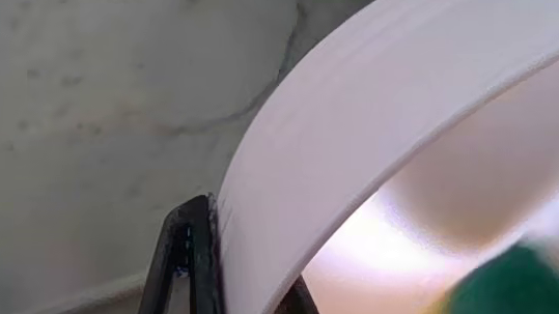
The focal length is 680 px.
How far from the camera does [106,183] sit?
0.449 meters

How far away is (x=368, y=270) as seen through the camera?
17.0 centimetres

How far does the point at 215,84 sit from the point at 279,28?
0.228ft

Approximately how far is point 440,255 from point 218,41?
1.174 feet

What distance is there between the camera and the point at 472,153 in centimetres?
16.6

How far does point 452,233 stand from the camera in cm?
17.4

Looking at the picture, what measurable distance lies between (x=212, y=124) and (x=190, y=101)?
23 millimetres

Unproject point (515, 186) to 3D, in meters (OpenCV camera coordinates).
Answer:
(0.054, 0.008, 0.172)

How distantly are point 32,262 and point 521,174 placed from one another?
13.09 inches

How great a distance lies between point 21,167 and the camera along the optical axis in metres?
0.427

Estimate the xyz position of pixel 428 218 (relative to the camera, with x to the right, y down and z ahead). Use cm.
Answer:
(3.5, 1.5, 17.1)

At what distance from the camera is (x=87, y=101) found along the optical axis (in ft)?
1.493

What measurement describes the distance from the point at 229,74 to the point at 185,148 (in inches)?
2.61

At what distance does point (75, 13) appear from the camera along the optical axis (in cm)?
46.4

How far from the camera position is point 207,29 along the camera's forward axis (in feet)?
1.653

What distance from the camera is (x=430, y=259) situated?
17.4cm

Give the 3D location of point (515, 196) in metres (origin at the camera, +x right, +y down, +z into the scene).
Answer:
(0.055, 0.010, 0.173)
